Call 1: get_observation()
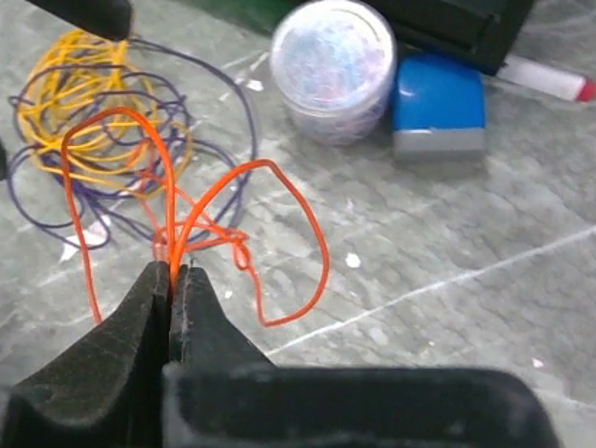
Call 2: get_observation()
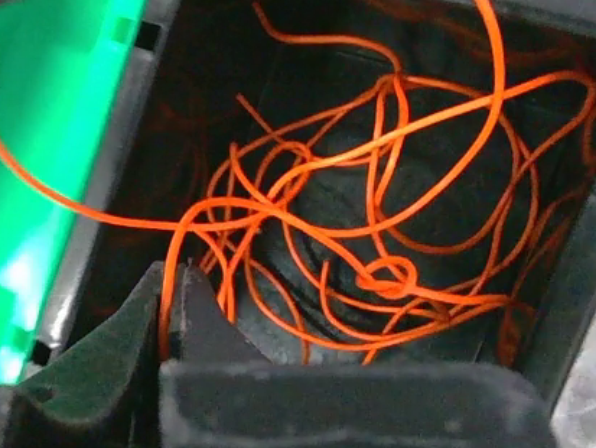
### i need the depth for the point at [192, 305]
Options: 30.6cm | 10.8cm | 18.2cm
10.8cm

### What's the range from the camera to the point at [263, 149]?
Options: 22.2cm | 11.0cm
22.2cm

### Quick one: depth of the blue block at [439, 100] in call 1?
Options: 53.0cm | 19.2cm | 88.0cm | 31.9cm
31.9cm

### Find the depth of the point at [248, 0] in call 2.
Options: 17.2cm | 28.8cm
17.2cm

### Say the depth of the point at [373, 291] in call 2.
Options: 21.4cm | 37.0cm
21.4cm

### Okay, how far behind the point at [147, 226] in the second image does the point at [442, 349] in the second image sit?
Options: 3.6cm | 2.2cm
3.6cm

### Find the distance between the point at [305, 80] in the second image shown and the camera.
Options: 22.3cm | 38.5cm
22.3cm

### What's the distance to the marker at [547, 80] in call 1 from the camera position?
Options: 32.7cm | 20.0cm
32.7cm

